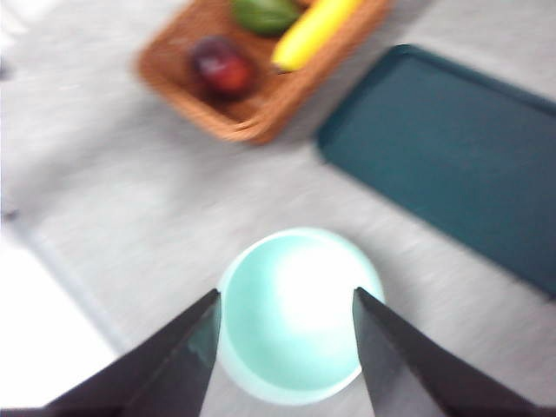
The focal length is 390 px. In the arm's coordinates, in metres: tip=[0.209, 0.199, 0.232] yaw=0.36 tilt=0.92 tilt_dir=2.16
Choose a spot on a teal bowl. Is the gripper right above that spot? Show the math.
Teal bowl: at (288, 347)
Spot straight below the gripper: (363, 377)
Gap right in the image: about -0.058 m
Gap up in the image: about 0.024 m
Image right, in the arm's axes = (cos(yaw), sin(yaw)) = (cos(0.36), sin(0.36)) = (0.936, 0.352)
Image up, in the arm's axes = (-sin(yaw), cos(yaw)) = (-0.352, 0.936)
Move = gap right * image right + gap up * image up = -0.058 * (0.936, 0.352) + 0.024 * (-0.352, 0.936) = (-0.063, 0.002) m
Goal = tip + move = (0.209, 0.199) + (-0.063, 0.002) = (0.146, 0.201) m
Length of the move = sqrt((-0.063)^2 + 0.002^2) = 0.063 m
Lined up (within 0.02 m)? 0.063 >= 0.02, so no
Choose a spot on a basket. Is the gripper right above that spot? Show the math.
Basket: at (254, 119)
Spot straight below the gripper: (363, 377)
Gap right in the image: about -0.068 m
Gap up in the image: about 0.205 m
Image right, in the arm's axes = (cos(yaw), sin(yaw)) = (cos(0.36), sin(0.36)) = (0.936, 0.352)
Image up, in the arm's axes = (-sin(yaw), cos(yaw)) = (-0.352, 0.936)
Move = gap right * image right + gap up * image up = -0.068 * (0.936, 0.352) + 0.205 * (-0.352, 0.936) = (-0.136, 0.168) m
Goal = tip + move = (0.209, 0.199) + (-0.136, 0.168) = (0.073, 0.367) m
Length of the move = sqrt((-0.136)^2 + 0.168^2) = 0.216 m
Lined up (within 0.02 m)? 0.216 >= 0.02, so no
